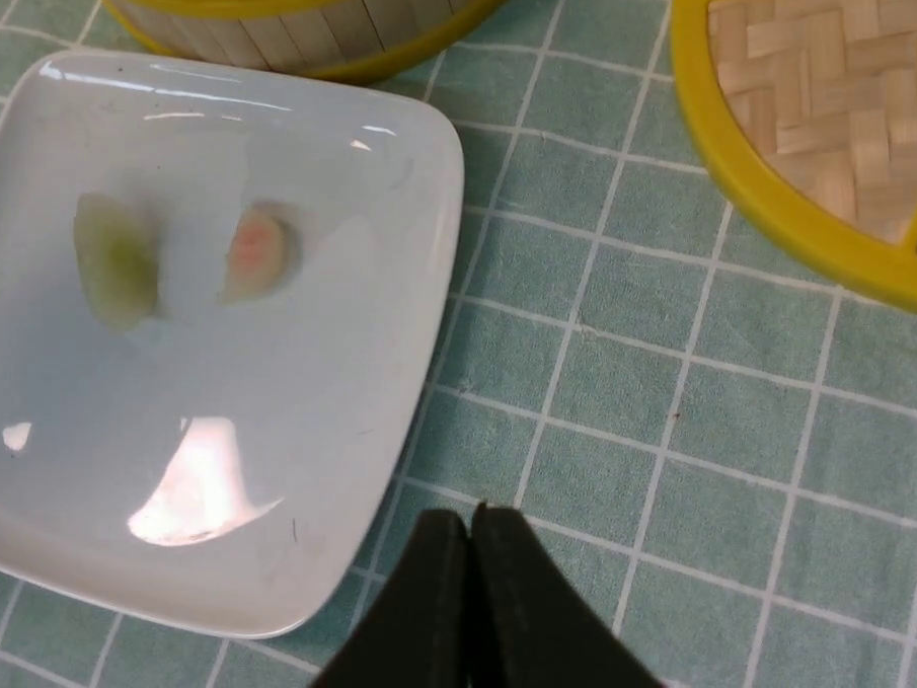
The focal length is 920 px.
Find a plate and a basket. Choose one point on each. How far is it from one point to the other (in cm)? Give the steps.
Plate: at (148, 466), depth ~ 39.1 cm
Basket: at (341, 20), depth ~ 38.8 cm
Offset in the image plane ~ 20.6 cm
Depth offset = 39.1 - 38.8 = 0.3 cm
Distance = sqrt(offset in the image plane**2 + depth offset**2) = sqrt(20.6**2 + 0.3**2) = 20.6 cm
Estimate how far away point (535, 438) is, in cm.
36.1
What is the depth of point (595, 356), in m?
0.365
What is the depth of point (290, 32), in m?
0.393
